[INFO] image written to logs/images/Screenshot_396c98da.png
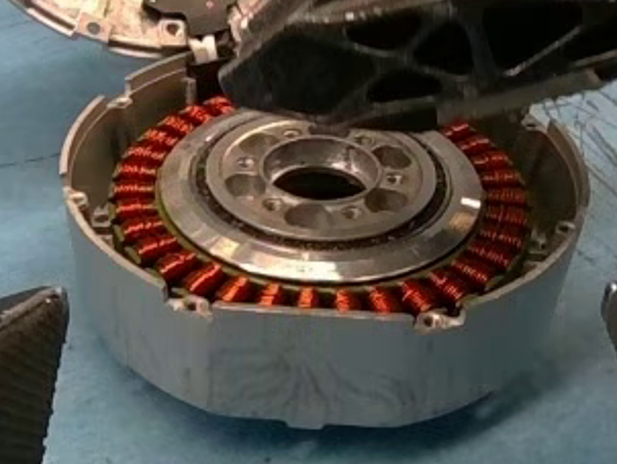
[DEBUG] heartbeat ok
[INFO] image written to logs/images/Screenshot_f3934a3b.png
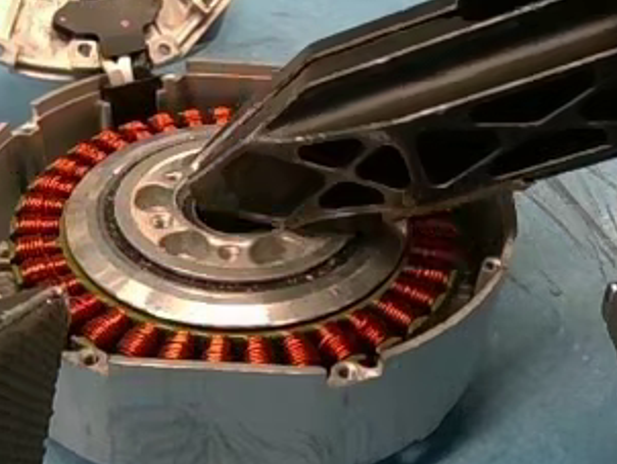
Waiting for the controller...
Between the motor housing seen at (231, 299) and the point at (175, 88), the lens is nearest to the motor housing seen at (231, 299).
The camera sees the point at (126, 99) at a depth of 167 millimeters.
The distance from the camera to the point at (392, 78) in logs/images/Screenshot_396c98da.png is 104 millimeters.
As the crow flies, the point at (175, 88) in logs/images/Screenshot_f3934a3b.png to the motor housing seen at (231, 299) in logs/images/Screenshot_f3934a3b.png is 64 millimeters.
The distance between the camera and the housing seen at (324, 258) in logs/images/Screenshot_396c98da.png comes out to 134 millimeters.
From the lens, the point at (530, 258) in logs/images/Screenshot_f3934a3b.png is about 182 millimeters away.
